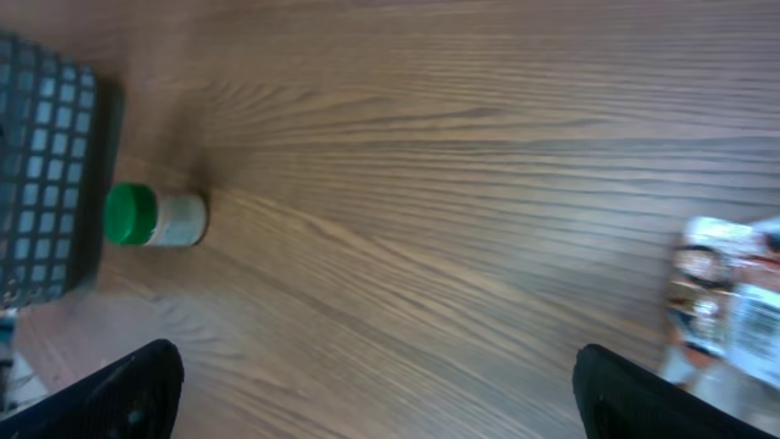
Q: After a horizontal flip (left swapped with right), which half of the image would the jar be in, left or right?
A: right
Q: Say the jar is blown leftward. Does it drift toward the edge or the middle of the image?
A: the edge
